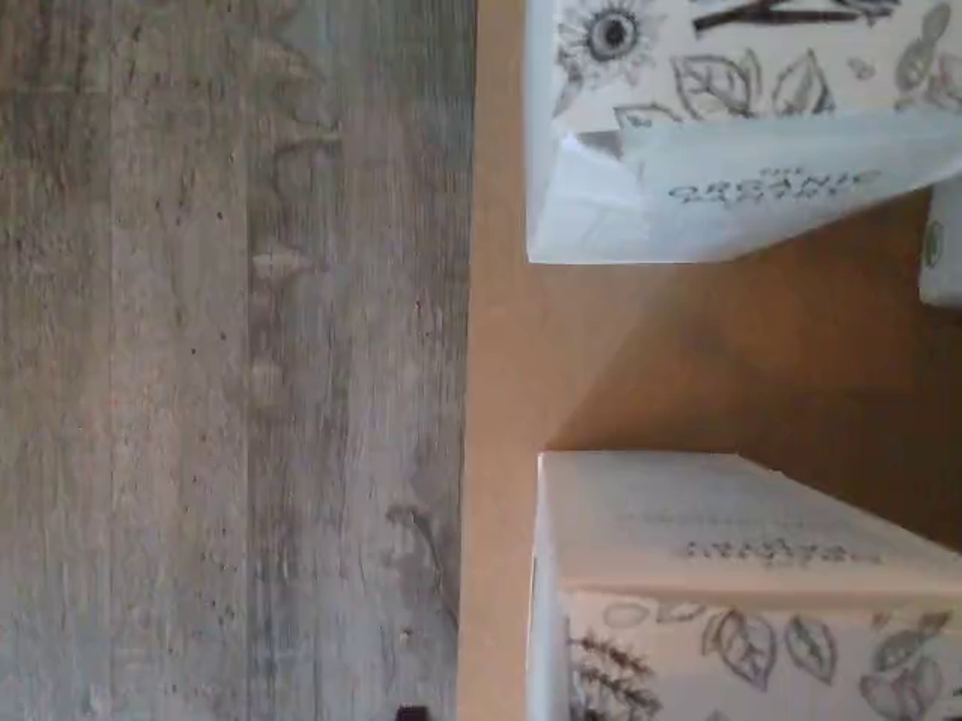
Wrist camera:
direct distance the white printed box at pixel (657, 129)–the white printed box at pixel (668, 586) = 2 inches
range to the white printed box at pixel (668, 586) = 5 inches
